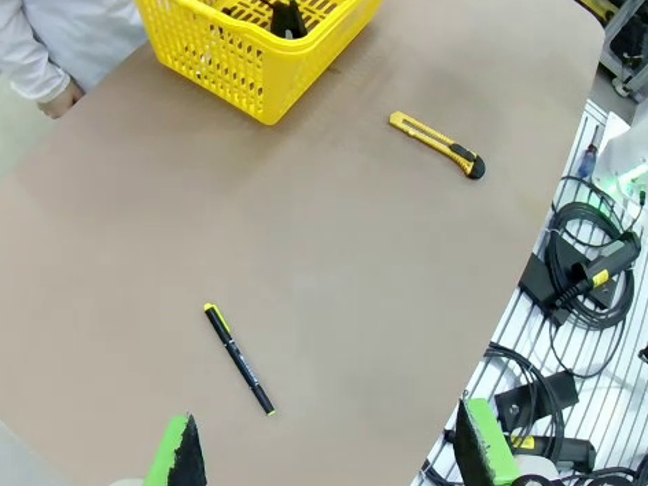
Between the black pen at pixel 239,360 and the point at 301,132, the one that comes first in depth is the black pen at pixel 239,360.
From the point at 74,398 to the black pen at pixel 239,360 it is 0.183 meters.
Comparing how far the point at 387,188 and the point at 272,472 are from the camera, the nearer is the point at 272,472.
